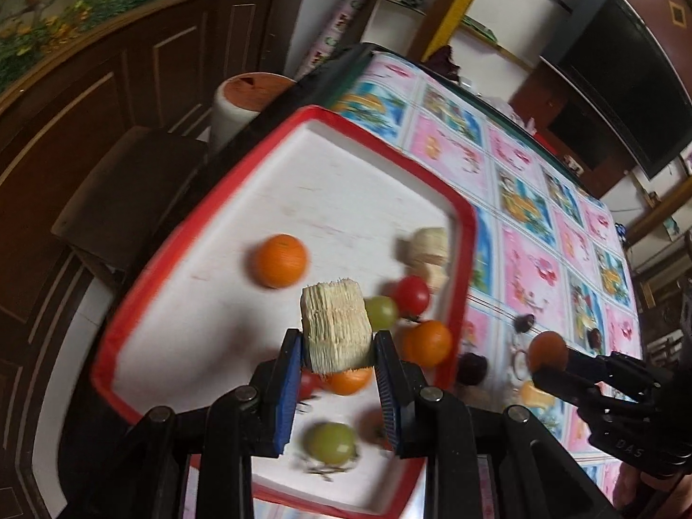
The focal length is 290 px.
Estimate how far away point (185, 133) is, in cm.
107.5
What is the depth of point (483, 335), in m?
0.242
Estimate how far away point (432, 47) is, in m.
1.103
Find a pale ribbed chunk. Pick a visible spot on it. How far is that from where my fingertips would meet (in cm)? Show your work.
Where the fingertips would meet: at (338, 338), depth ≈ 13.1 cm
Pale ribbed chunk: at (335, 319), depth ≈ 10.8 cm
Ahead = object depth − fingertip depth = 10.8 − 13.1 = -2.3 cm
Right of the fingertips ≈ -0.1 cm
Down from the fingertips ≈ -1.3 cm
Distance = √(ahead² + right² + down²) = √((-2.3)² + (-0.1)² + (-1.3)²) = 2.6 cm
